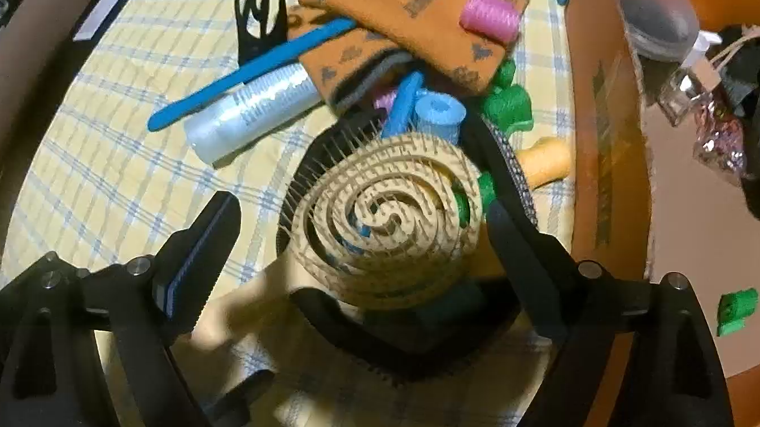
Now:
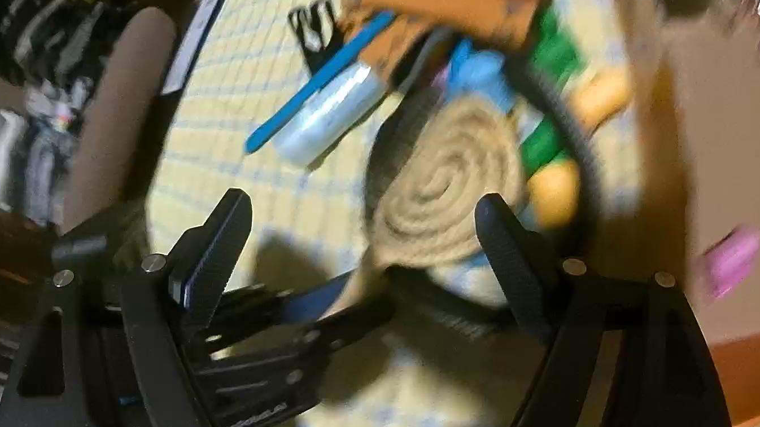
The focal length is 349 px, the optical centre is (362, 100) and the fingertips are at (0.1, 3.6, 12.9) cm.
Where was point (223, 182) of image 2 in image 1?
[118, 156]
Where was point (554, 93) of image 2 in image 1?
[506, 146]
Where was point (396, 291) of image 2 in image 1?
[299, 321]
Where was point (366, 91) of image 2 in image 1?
[299, 97]
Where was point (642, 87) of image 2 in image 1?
[583, 160]
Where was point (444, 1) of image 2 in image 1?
[412, 25]
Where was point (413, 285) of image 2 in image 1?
[320, 318]
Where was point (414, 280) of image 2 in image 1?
[322, 313]
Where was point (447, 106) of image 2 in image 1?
[392, 133]
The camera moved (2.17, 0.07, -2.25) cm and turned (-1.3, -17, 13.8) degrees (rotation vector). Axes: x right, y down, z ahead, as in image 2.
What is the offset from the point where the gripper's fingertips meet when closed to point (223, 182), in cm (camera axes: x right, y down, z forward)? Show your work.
Match in image 1: (118, 156)
Lens distortion: too large to triangulate
Depth by eye: about 31.6 cm
Right of the camera: about -13.6 cm
Down from the camera: about 8.1 cm
From the fingertips = (right, down, depth) - fingertips = (-13.6, 8.1, 31.6) - (0.1, 3.6, 12.9) = (-13.7, 4.5, 18.7) cm
Is that point where the fingertips would close? no
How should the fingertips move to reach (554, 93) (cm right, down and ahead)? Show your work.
Match in image 1: (506, 146)
Lens distortion: too large to triangulate
Depth by eye: about 16.7 cm
Right of the camera: about 10.3 cm
Down from the camera: about -0.4 cm
From the fingertips = (right, down, depth) - fingertips = (10.3, -0.4, 16.7) - (0.1, 3.6, 12.9) = (10.2, -4.0, 3.8) cm
Is that point where the fingertips would close? no
